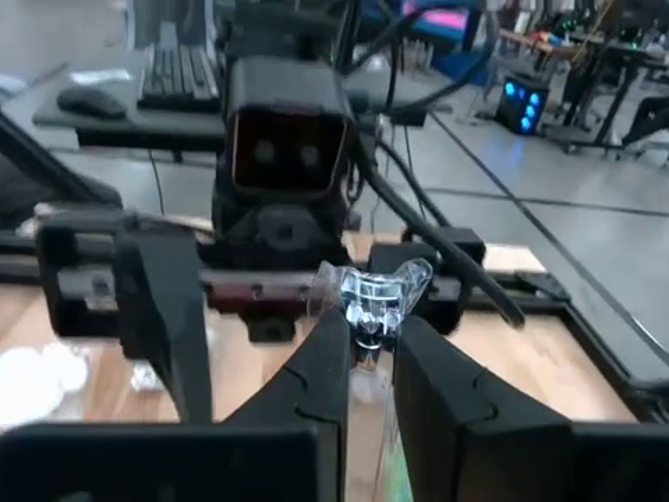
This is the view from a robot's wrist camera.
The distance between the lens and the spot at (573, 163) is 4.29 m.
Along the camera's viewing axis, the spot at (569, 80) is 4.94 m out.
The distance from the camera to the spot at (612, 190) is 3.87 m.
